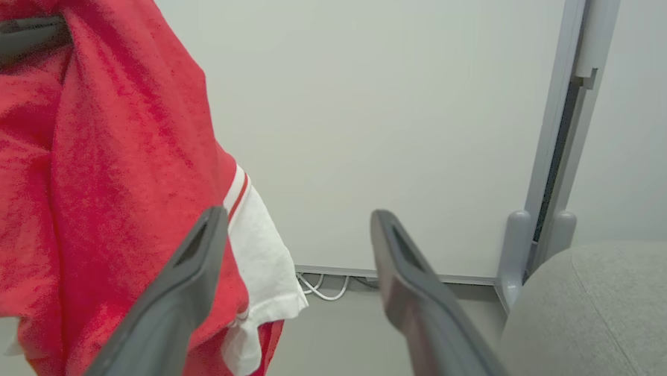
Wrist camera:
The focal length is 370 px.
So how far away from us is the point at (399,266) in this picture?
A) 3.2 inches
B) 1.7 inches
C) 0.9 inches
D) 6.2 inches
A
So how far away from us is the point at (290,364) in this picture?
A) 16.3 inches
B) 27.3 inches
B
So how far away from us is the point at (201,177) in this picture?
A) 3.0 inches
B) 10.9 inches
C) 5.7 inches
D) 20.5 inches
C
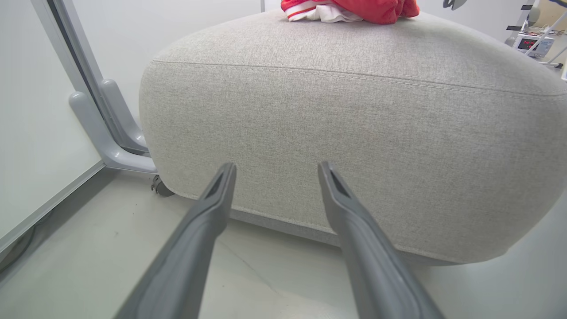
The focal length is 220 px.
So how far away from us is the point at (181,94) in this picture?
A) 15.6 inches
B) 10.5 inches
B
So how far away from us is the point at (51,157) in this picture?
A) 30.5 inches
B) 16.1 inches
B
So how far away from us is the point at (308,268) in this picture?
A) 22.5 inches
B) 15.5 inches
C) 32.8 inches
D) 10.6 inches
B
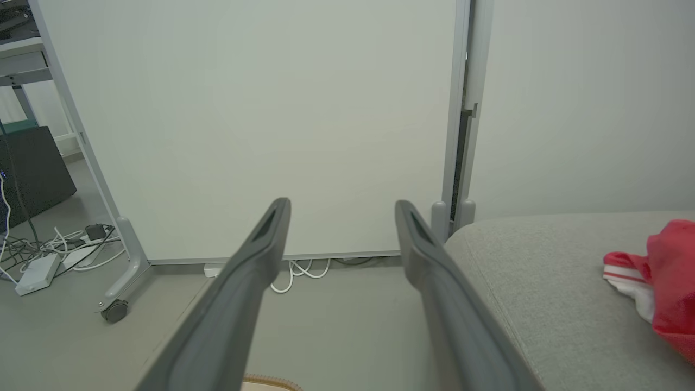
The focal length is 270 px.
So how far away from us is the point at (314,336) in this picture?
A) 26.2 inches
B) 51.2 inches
A
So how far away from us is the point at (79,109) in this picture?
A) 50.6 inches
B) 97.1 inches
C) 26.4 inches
C
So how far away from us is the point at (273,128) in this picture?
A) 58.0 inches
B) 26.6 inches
B
